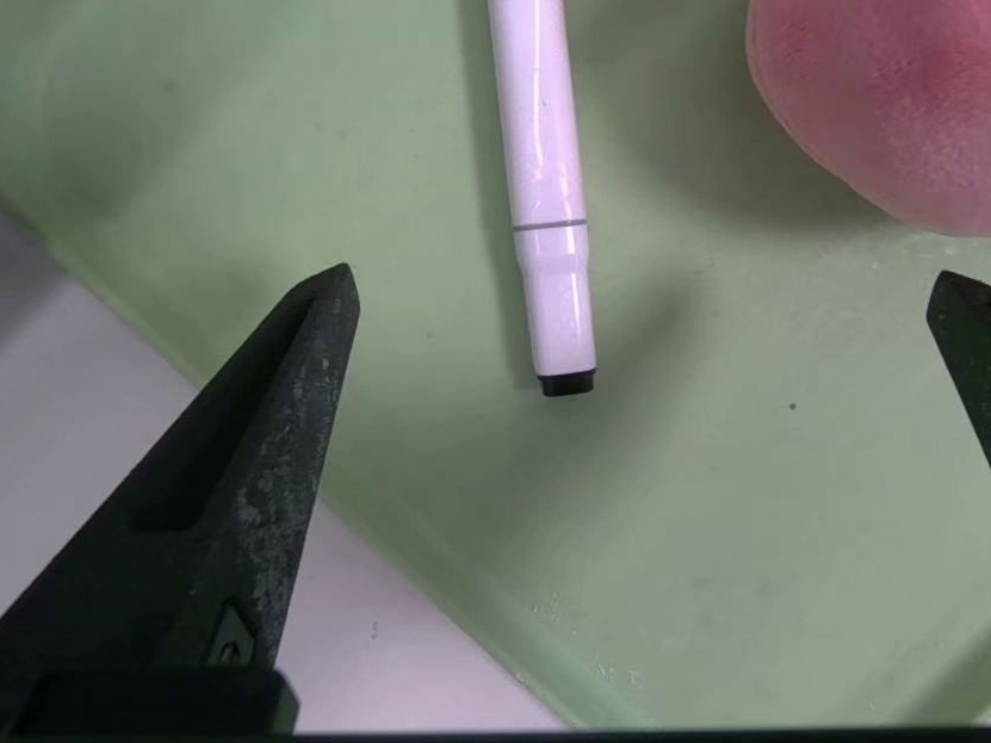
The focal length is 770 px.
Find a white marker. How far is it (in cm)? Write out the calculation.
Location: (533, 79)
Endpoints: (504, 143), (575, 135)
Span in the image = sqrt((575 - 504)**2 + (143 - 135)**2) = 71 px
Physical span ~ 1.5 cm
Depth = focal length * physical span / span in the image = 770 * 1.5 / 71 = 16.3 cm
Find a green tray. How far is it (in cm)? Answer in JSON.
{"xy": [713, 540], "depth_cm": 18.7}
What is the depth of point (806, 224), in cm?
18.1
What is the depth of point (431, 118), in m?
0.173
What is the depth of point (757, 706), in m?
0.192
